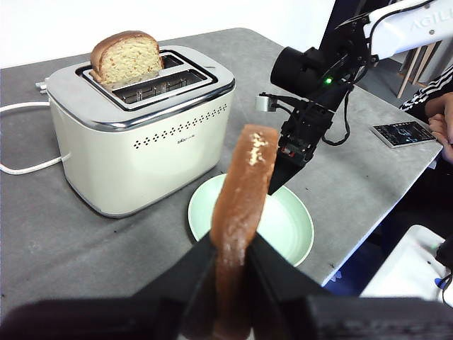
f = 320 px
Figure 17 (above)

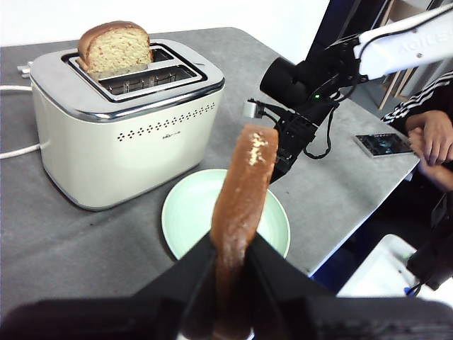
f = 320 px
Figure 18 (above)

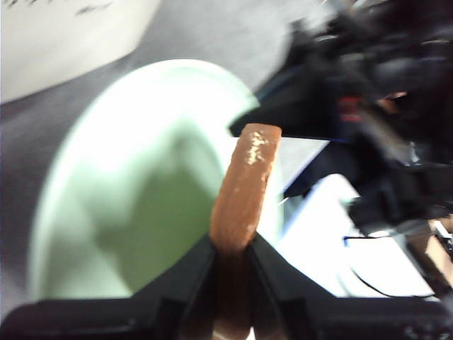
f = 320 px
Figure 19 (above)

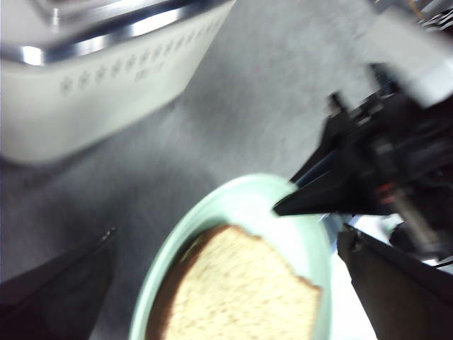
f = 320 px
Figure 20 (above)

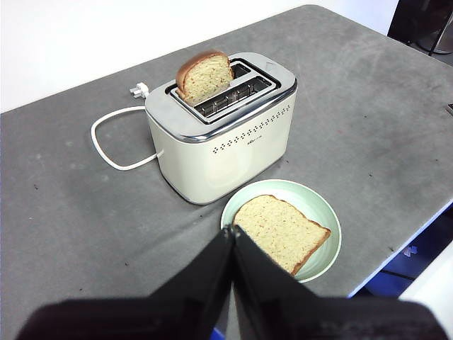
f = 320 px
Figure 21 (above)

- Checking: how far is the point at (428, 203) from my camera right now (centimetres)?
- 59.6 centimetres.
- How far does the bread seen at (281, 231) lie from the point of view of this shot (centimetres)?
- 53.8 centimetres.
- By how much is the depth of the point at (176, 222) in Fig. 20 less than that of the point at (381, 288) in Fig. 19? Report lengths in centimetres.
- 12.7 centimetres.
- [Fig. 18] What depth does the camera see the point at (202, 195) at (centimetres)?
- 54.0 centimetres.
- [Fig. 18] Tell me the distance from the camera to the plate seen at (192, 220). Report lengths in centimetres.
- 49.9 centimetres.
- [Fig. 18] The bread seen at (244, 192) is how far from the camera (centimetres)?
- 11.0 centimetres.
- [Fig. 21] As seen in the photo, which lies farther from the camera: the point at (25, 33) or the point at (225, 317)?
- The point at (25, 33).
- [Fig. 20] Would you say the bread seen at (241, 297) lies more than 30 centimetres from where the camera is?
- No.
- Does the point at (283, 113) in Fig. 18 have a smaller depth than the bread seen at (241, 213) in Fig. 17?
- No.
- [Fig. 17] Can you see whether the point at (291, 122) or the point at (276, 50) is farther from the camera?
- The point at (276, 50).
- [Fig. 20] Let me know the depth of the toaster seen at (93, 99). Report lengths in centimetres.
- 27.0 centimetres.
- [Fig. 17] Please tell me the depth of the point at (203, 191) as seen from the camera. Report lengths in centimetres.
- 52.5 centimetres.
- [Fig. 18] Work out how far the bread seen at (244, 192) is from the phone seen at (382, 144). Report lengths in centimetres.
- 82.5 centimetres.
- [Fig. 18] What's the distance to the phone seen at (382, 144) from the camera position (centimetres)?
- 83.6 centimetres.
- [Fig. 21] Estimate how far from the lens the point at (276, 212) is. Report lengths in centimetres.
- 56.7 centimetres.
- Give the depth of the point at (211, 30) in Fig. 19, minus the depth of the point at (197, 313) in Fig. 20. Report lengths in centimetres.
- 34.8 centimetres.
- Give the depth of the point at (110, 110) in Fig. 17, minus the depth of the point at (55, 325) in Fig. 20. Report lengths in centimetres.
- 28.7 centimetres.
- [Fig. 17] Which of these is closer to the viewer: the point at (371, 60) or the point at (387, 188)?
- The point at (371, 60).
